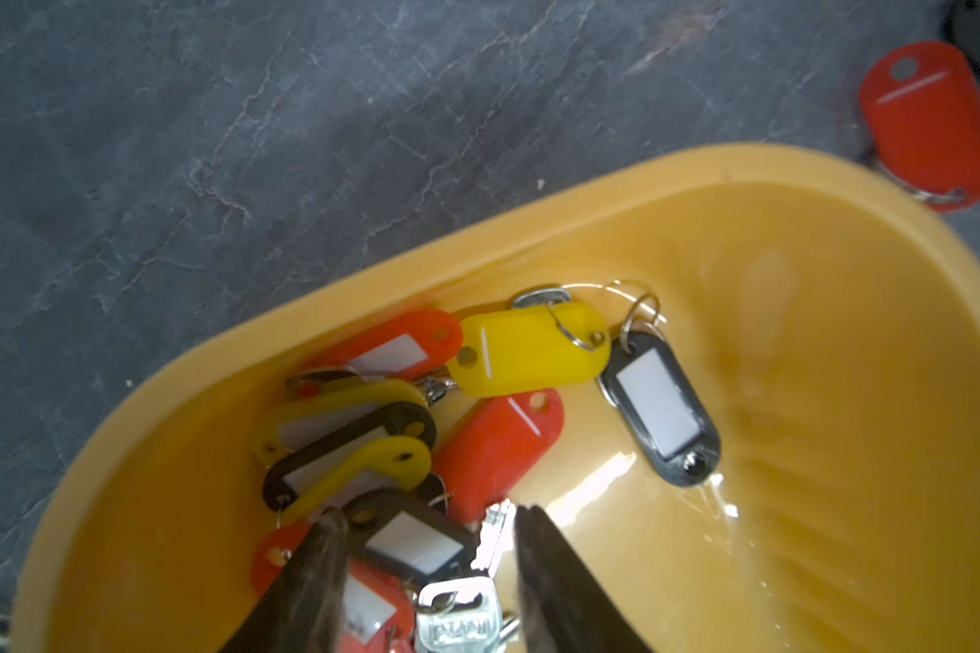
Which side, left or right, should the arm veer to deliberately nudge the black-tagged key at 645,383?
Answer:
right
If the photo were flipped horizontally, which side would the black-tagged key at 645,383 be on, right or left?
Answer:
left
